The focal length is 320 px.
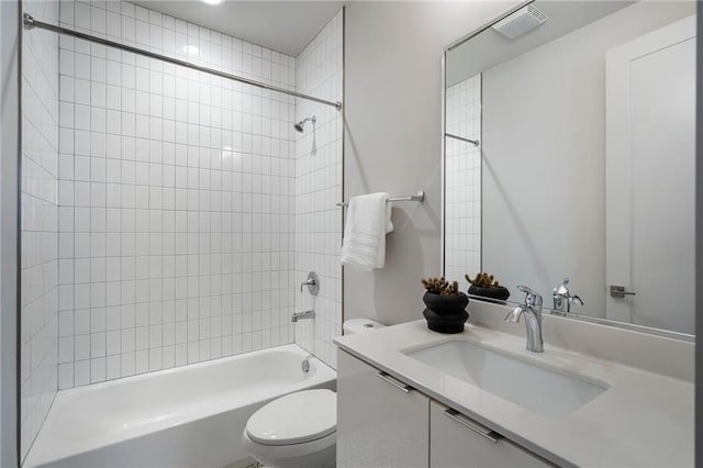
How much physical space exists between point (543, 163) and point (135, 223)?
2.20 metres

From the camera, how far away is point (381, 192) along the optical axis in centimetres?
165

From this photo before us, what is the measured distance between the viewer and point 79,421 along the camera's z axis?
167cm

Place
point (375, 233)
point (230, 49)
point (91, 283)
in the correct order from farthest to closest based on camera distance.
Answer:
point (230, 49) > point (91, 283) > point (375, 233)

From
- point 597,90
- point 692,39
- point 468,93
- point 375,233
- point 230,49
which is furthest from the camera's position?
point 230,49

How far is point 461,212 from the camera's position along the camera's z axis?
4.24 ft

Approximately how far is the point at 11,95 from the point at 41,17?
688 mm

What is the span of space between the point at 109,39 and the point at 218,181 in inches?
40.1

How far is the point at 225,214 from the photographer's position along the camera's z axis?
228 cm

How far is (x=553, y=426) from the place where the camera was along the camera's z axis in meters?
0.57

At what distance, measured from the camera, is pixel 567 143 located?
977mm

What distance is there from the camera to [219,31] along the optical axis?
2.22 metres

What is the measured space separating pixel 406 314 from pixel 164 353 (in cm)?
163

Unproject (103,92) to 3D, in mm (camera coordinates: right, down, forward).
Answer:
(-1481, -844, 1885)

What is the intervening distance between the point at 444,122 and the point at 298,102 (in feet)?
5.16

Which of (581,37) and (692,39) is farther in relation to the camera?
(581,37)

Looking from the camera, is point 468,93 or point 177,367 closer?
point 468,93

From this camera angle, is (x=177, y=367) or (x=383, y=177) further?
(x=177, y=367)

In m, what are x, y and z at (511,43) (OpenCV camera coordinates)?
(0.57, -0.69, 1.13)

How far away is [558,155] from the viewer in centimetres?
100

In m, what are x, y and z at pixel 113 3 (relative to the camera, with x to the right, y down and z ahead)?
(-1.45, -1.40, 1.92)

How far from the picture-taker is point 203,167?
2193mm

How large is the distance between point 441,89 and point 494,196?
533mm
